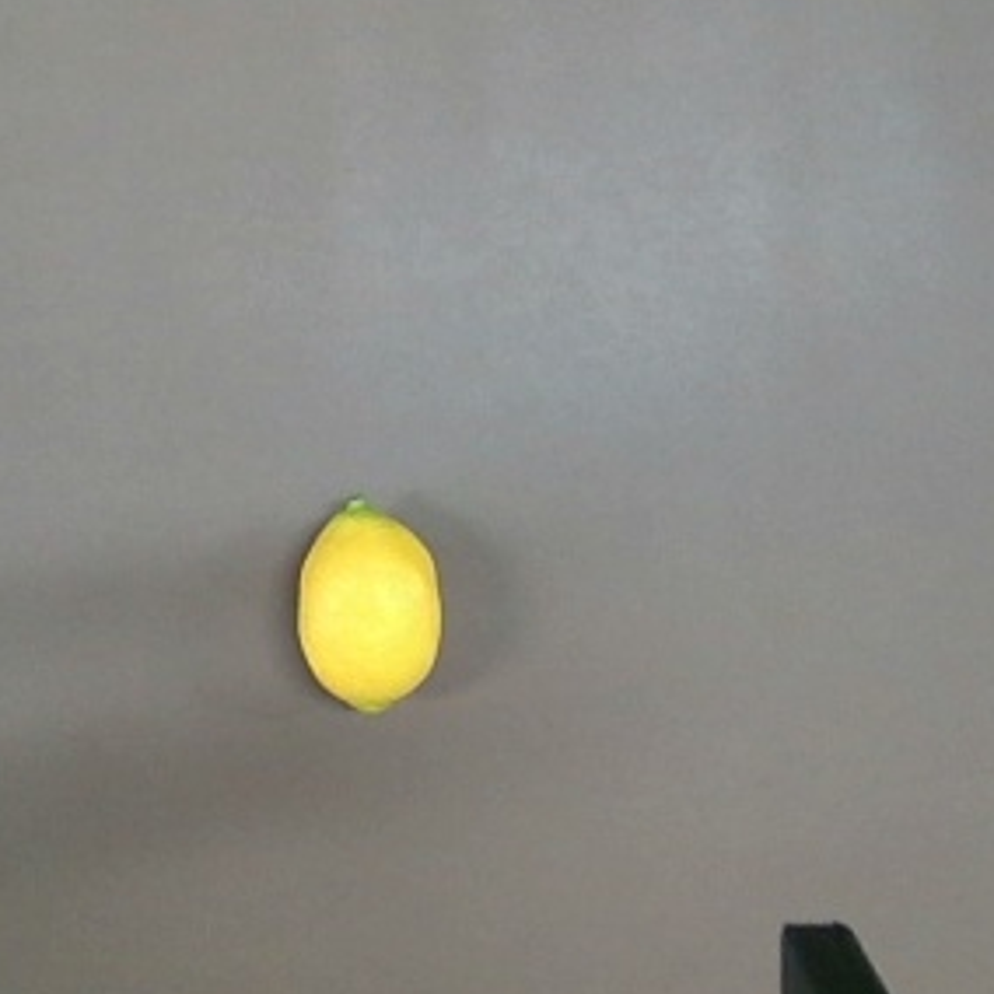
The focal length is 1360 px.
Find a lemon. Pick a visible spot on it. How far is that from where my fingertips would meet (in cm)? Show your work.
Where the fingertips would meet: at (388, 946), depth: about 16.4 cm
Lemon: at (372, 572), depth: about 57.0 cm
Ahead = object depth - fingertip depth = 57.0 - 16.4 = 40.6 cm
Right of the fingertips: about -3.3 cm
Down from the fingertips: about -1.0 cm
Total distance = sqrt(ahead^2 + right^2 + down^2) = sqrt(40.6^2 + (-3.3)^2 + (-1.0)^2) = 40.7 cm
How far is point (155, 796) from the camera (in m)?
0.623
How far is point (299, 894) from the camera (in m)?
0.629
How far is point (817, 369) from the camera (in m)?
0.621
